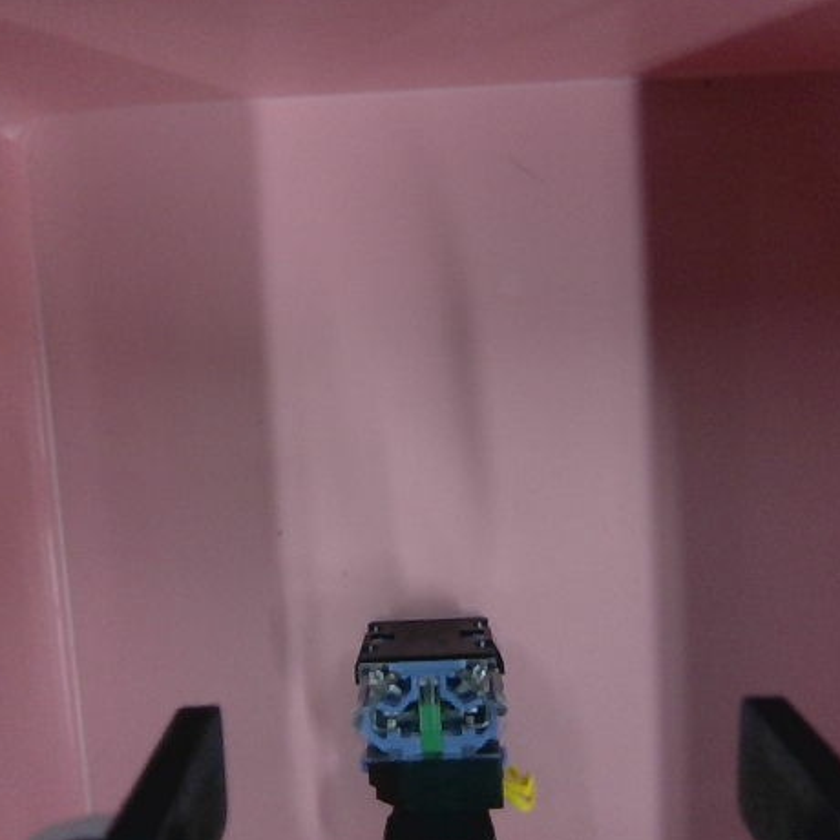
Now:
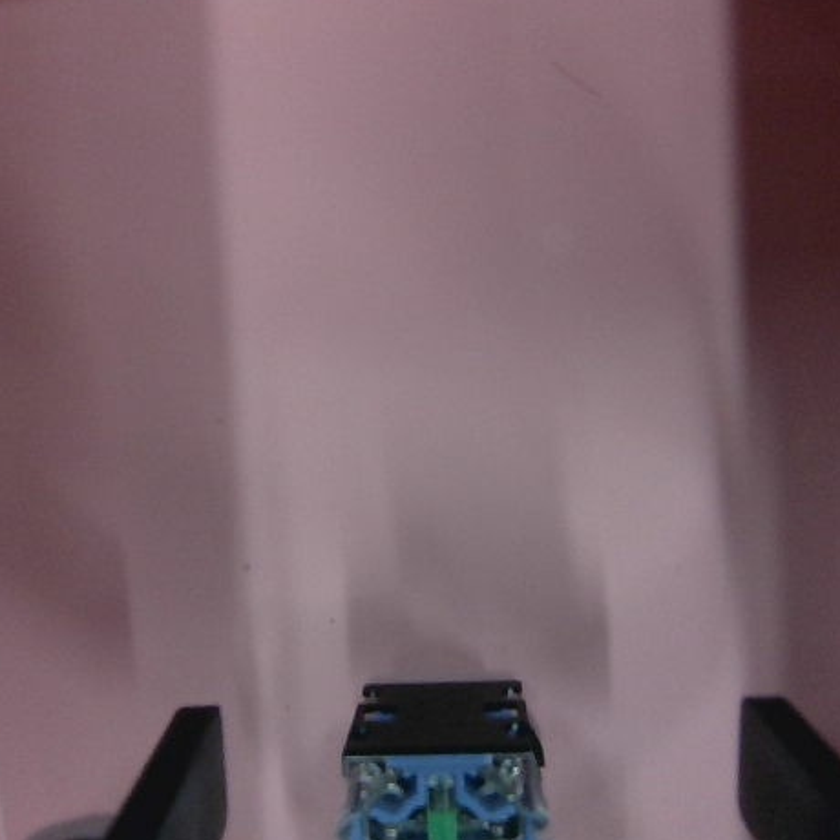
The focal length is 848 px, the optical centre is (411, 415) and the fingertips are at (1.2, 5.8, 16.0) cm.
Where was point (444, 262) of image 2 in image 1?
[427, 303]
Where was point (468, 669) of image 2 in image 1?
[447, 610]
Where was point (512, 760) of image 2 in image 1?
[480, 665]
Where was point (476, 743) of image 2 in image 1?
[454, 652]
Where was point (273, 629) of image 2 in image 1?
[299, 579]
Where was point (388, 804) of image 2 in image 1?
[390, 700]
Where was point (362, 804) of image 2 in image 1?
[371, 700]
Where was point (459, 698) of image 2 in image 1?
[441, 627]
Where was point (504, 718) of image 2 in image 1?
[475, 639]
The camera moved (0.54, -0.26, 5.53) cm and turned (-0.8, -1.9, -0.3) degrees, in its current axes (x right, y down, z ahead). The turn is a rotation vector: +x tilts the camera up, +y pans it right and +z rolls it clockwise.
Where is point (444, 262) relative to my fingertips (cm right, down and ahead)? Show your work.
In image 1: (427, 303)
Lens distortion: small
Corrected for the turn = (427, 303) rotated by (0.8, 1.9, 0.3) degrees = (456, 291)
Shift in y = 291 - 262 = 29 px
Pixels from centre = 291 - 415 = -124 px
Depth = (focal length · move down - pixels from centre · move ahead) / shift = (848 · (-0.26) - (-124) · 5.53) / 29 = (-220.48 - (-685.72)) / 29 = 465.24 / 29 = 16.0 cm
Right of the camera = (x - centre x) · depth / focal length = (444 - 411) · 16.0 / 848 = 0.6 cm
Down from the camera = (y - centre y) · depth / focal length = (262 - 415) · 16.0 / 848 = -2.9 cm
Offset = (right, down, depth) - fingertips = (0.6, -2.9, 16.0) - (1.2, 5.8, 16.0) = (-0.6, -8.7, 0.0) cm
Is that point where the fingertips would close? no
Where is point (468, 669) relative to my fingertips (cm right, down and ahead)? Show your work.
In image 1: (447, 610)
Lens distortion: small
Corrected for the turn = (447, 610) rotated by (0.8, 1.9, 0.3) degrees = (474, 598)
Shift in y = 598 - 669 = -71 px
Pixels from centre = 598 - 415 = 183 px
Depth = (focal length · move down - pixels from centre · move ahead) / shift = (848 · (-0.26) - 183 · 5.53) / (-71) = (-220.48 - 1011.99) / (-71) = -1232.47 / (-71) = 17.4 cm
Right of the camera = (x - centre x) · depth / focal length = (468 - 411) · 17.4 / 848 = 1.2 cm
Down from the camera = (y - centre y) · depth / focal length = (669 - 415) · 17.4 / 848 = 5.2 cm
Offset = (right, down, depth) - fingertips = (1.2, 5.2, 17.4) - (1.2, 5.8, 16.0) = (0.0, -0.6, 1.4) cm
Is that point where the fingertips would close? maybe
